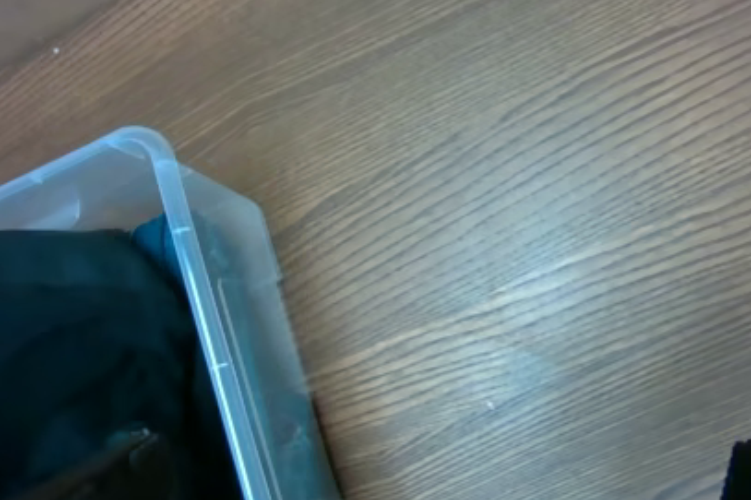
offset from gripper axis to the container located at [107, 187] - Left: 0.22 m, down: 0.05 m.
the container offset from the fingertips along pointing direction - 0.30 m.
